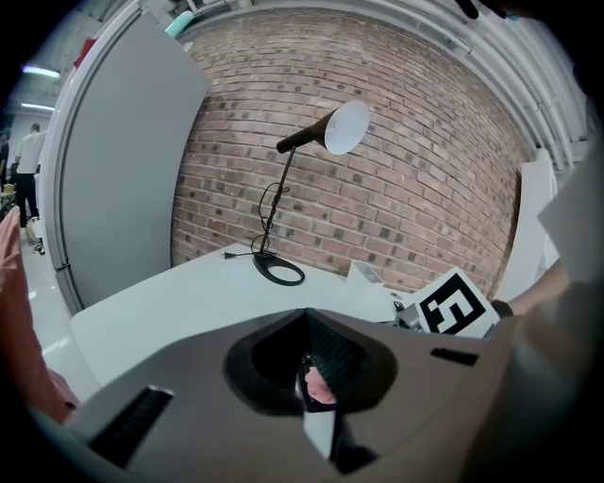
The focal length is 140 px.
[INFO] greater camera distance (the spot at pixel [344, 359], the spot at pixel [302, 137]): The spot at pixel [302, 137].
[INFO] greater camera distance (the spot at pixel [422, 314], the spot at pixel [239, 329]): The spot at pixel [422, 314].
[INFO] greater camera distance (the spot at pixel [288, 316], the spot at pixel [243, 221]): The spot at pixel [243, 221].
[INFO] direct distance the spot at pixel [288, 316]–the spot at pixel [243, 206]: 580 millimetres.
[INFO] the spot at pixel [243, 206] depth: 579 millimetres.
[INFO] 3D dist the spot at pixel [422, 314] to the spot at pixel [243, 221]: 632 millimetres.
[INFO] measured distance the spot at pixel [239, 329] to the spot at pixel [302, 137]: 475 millimetres.
